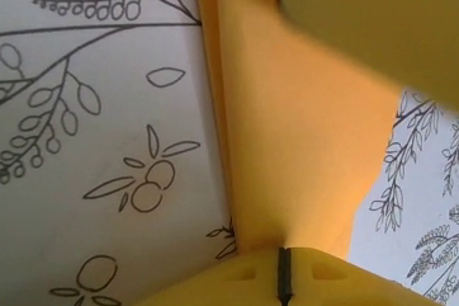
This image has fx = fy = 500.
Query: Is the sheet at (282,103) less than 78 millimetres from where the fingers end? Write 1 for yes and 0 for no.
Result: 1
